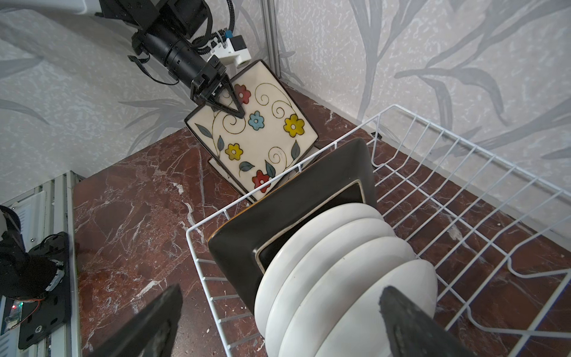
Seen from the camera, the spot at pixel (345, 176) lies at a depth of 217 mm.
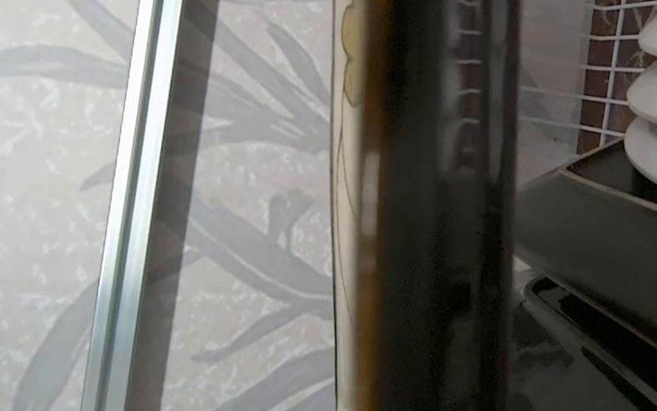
Seen from the camera, the spot at pixel (466, 406) lies at a depth of 65 mm.
